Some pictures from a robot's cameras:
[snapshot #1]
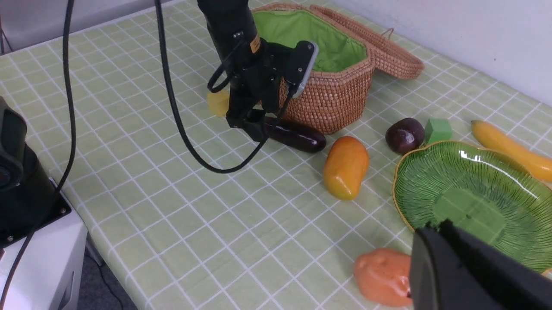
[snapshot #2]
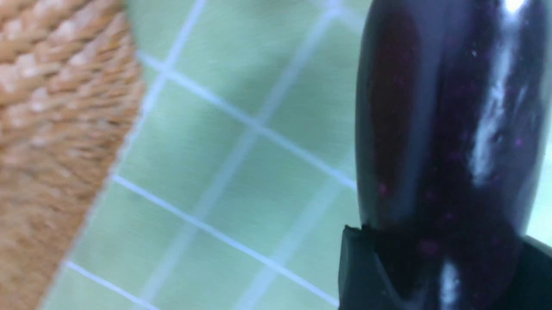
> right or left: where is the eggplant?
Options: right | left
right
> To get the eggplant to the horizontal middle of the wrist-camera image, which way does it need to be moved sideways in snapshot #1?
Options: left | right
left
